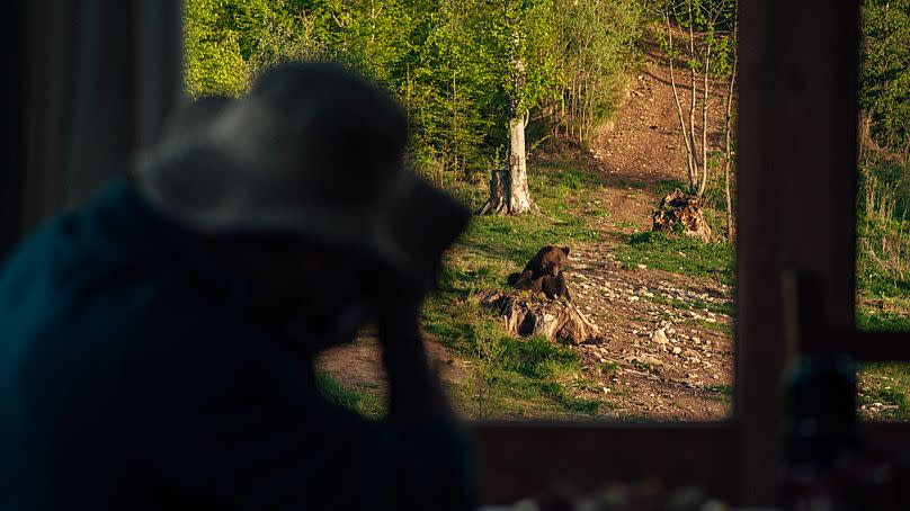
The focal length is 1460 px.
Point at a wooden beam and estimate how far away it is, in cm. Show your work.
Position in the image: (604, 456)
Edges: (480, 458), (739, 456)
Size in the image = √((739 − 480)² + (458 − 456)²) = 259 px
Actual size ≈ 45.0 cm
Distance = focal length × actual size / size in the image = 1460 × 45.0 / 259 = 253.7 cm
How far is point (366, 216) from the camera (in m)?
2.261
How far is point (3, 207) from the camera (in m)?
2.554
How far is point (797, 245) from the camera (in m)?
2.516
